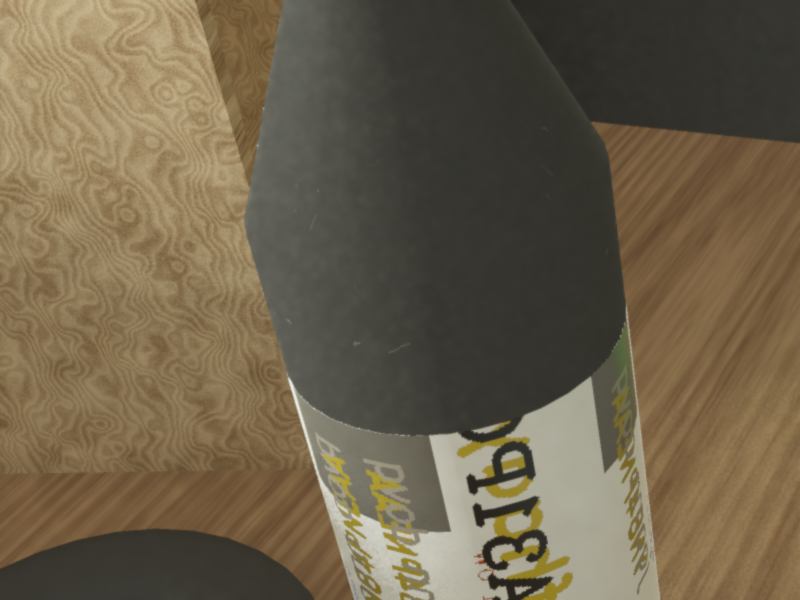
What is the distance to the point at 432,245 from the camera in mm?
237

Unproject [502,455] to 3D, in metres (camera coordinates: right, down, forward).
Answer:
(0.021, 0.031, 0.262)

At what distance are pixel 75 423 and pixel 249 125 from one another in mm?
277

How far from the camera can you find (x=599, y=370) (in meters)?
0.27

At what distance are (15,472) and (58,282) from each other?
0.338ft

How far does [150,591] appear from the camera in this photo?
44.0 centimetres

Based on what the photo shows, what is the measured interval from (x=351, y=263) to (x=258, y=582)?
8.45 inches

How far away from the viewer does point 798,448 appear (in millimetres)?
452

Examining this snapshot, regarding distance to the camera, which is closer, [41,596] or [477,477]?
[477,477]

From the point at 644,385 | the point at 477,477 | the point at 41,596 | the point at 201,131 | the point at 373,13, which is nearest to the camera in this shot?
the point at 373,13

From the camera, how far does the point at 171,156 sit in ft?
1.39

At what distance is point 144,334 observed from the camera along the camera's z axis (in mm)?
470

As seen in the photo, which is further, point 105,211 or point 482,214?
point 105,211

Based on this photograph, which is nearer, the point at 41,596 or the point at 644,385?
the point at 41,596

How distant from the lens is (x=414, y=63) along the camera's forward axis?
23.2 cm

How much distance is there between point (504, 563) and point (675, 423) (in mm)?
212

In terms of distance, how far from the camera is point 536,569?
0.921 feet

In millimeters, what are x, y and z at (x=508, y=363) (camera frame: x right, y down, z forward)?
(21, 12, 251)

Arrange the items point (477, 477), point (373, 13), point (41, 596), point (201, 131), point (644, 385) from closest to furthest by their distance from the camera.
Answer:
point (373, 13) < point (477, 477) < point (201, 131) < point (41, 596) < point (644, 385)

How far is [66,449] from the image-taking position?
1.679ft

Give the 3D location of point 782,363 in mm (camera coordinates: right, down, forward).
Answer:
(143, 24, 492)

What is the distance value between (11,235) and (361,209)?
251mm

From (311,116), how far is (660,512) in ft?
0.81
